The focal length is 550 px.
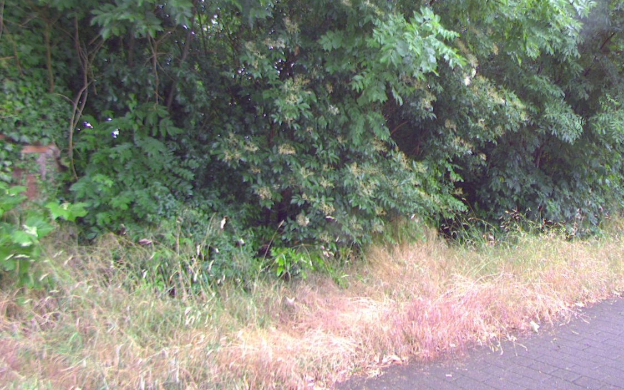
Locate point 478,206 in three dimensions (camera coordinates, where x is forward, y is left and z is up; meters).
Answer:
(8.11, -2.52, -0.16)

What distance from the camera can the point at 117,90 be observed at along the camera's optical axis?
174 inches

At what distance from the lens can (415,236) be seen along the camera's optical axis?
6.15m

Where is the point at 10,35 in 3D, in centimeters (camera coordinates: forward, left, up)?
(409, 215, 111)

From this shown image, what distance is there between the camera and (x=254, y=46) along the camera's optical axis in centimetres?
436

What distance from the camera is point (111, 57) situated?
165 inches

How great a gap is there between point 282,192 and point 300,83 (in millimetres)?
909

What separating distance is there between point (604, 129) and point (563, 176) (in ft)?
7.14

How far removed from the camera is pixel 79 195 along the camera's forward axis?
433 centimetres

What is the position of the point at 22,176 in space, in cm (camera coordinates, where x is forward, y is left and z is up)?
(410, 205, 14)

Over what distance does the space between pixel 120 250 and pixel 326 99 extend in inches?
92.7

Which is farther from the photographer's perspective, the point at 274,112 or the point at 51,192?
the point at 51,192

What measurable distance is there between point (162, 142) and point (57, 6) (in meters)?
1.25

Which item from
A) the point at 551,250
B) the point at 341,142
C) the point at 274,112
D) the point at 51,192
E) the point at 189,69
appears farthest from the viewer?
the point at 551,250

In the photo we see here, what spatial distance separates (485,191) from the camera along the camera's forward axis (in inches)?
319

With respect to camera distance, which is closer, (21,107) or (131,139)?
(21,107)

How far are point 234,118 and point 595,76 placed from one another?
5.47 metres

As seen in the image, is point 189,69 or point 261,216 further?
point 261,216

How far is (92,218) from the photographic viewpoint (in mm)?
4342

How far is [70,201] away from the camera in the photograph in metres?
3.79

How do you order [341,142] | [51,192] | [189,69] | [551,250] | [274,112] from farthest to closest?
[551,250], [341,142], [189,69], [51,192], [274,112]

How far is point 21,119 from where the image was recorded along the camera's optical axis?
4092mm

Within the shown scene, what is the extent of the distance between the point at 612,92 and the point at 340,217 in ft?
14.9
